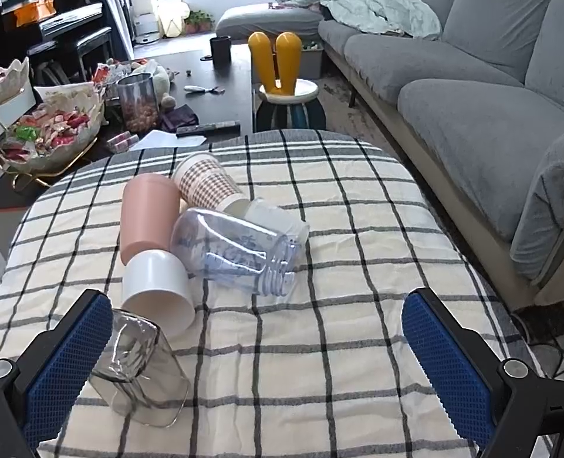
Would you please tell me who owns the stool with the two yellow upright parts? Sorry, the photo can't show that.
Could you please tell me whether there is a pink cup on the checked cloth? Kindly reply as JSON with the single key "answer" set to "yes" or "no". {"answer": "yes"}
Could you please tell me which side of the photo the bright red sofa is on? The sofa is grey, on the right.
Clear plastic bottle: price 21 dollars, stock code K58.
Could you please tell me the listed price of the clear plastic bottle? 21 dollars
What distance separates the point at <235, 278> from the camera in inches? 13.5 inches
